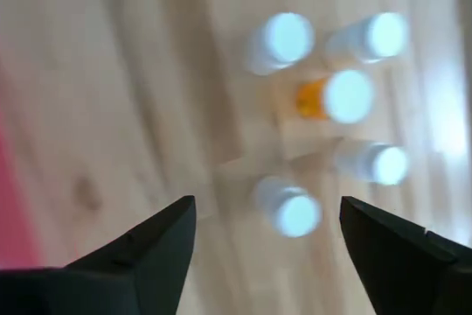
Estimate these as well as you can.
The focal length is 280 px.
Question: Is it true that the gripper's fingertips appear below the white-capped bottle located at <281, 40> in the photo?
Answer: Yes

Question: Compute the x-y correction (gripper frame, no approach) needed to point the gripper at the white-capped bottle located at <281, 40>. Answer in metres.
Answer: Right by 0.017 metres / up by 0.064 metres

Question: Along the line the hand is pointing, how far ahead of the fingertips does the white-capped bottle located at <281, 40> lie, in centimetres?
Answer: Approx. 13.1 centimetres

